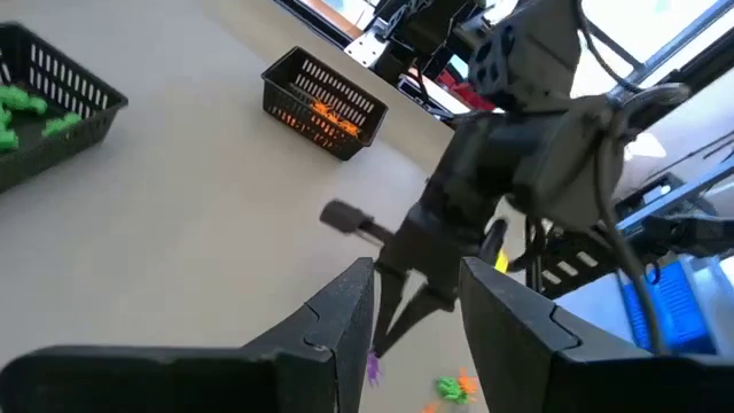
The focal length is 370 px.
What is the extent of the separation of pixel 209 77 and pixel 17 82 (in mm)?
181

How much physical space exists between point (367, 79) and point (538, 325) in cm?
60.2

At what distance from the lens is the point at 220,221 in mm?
353

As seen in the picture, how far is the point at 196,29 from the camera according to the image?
0.496 metres

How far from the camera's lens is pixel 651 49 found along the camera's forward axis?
113.23 inches

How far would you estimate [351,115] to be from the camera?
0.538 metres

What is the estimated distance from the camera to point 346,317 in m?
0.069

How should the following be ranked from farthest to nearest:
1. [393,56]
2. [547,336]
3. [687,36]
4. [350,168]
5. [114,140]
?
1. [687,36]
2. [393,56]
3. [350,168]
4. [114,140]
5. [547,336]

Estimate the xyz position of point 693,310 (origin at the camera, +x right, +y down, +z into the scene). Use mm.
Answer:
(1793, 552, 2039)

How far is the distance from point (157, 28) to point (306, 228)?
322mm

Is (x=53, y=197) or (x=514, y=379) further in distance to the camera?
(x=53, y=197)

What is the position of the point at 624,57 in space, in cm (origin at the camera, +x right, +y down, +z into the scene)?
(205.6, -123.7, 297.1)

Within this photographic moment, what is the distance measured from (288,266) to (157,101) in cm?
23.0

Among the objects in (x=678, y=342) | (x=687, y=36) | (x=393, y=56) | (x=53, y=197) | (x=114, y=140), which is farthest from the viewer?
(x=687, y=36)

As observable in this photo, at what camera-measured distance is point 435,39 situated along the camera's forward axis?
58.1 centimetres

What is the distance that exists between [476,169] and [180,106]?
331 millimetres

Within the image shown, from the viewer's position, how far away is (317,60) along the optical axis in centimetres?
51.0

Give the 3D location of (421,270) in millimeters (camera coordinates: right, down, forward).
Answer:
(38, 44, 278)

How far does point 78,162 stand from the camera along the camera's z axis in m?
0.316

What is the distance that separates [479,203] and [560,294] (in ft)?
2.129

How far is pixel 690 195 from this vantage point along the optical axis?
2.306 metres

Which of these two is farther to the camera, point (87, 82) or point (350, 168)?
point (350, 168)
